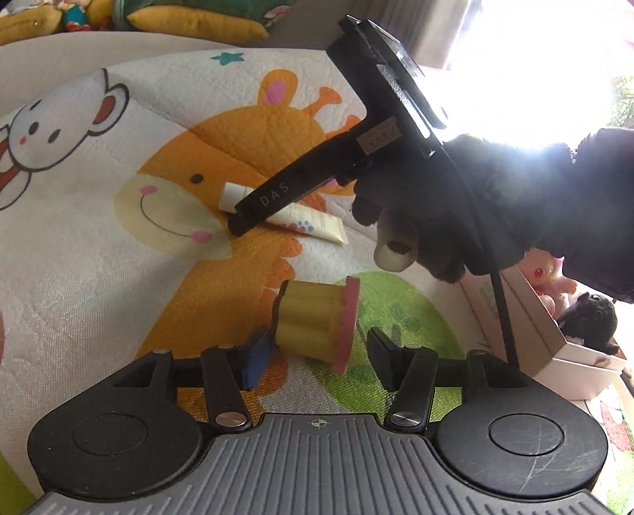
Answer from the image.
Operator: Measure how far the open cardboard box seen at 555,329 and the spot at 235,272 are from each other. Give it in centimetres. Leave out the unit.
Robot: 25
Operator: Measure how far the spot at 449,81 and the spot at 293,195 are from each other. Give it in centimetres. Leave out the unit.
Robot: 40
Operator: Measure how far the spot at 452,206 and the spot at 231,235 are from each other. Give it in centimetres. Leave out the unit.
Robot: 18
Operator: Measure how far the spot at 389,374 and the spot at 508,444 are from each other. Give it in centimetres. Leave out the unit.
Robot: 6
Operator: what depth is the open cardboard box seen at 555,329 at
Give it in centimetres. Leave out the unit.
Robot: 17
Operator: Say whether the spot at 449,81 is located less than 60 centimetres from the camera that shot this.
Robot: Yes
